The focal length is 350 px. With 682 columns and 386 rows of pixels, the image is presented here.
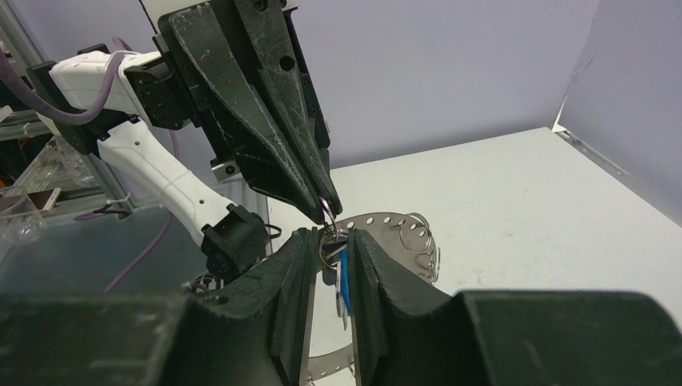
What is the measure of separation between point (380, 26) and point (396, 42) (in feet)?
0.157

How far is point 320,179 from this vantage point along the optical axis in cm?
16.1

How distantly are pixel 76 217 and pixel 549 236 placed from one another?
926 mm

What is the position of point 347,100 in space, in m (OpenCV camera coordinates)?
(0.018, -0.188, 0.719)

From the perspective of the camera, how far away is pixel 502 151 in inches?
31.70

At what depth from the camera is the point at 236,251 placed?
463 millimetres

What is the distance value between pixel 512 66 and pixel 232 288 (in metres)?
0.836

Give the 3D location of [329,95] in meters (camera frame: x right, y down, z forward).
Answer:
(-0.018, -0.195, 0.702)

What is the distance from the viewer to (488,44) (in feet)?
2.323

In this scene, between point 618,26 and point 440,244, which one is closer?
point 440,244

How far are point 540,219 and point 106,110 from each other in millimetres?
715

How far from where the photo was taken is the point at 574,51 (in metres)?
0.764

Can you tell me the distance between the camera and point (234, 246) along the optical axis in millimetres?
464

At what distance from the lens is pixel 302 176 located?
6.35 inches

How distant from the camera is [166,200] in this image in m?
0.471

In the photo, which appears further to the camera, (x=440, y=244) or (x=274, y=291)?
(x=440, y=244)

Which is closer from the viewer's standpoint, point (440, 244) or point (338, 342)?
point (338, 342)
